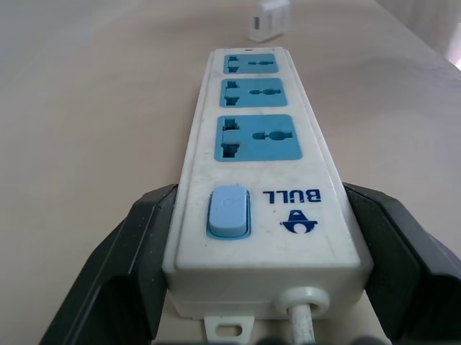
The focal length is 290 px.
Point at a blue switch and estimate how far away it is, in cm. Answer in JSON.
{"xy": [229, 200], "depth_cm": 8.4}
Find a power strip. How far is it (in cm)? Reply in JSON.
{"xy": [266, 242], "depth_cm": 7.7}
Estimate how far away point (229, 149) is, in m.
0.113
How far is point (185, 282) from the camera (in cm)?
7.5
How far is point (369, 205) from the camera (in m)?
0.078
